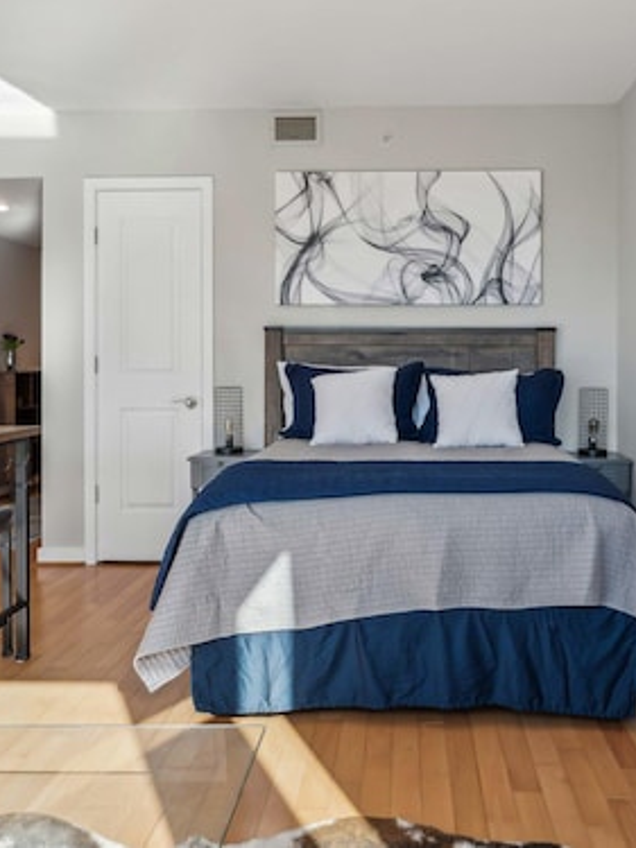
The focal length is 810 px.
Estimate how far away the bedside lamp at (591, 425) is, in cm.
447.7
